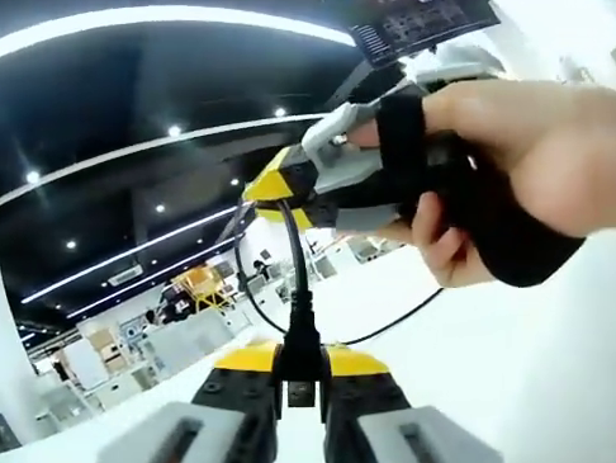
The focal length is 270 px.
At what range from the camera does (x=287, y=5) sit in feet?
6.191

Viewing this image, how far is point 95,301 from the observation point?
479.0 centimetres

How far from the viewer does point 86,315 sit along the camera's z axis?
4.765m

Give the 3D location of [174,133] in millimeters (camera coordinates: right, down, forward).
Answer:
(-1409, -1017, 2426)

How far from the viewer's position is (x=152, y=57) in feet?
5.470

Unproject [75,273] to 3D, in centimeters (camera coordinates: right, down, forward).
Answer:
(-449.0, 91.7, 367.3)

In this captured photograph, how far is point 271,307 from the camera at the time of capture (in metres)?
2.522

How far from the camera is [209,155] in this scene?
3469mm

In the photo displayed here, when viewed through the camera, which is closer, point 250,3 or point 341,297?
point 341,297

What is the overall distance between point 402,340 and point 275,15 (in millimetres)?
2302

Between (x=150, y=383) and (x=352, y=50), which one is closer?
(x=150, y=383)

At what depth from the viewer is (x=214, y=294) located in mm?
2697

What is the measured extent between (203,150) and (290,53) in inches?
67.38

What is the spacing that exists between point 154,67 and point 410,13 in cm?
225.5

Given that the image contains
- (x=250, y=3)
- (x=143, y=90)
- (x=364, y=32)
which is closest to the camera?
(x=364, y=32)

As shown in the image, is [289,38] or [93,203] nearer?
[289,38]

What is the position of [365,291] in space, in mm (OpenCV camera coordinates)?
(147, 152, 657)

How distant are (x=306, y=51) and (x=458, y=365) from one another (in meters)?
3.458

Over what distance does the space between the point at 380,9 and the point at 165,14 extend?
138.9cm

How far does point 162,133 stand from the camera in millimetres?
2702

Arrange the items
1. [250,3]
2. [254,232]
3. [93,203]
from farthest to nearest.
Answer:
[254,232]
[93,203]
[250,3]

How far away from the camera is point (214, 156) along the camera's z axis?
3556 mm

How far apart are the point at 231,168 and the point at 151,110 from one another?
2.362m
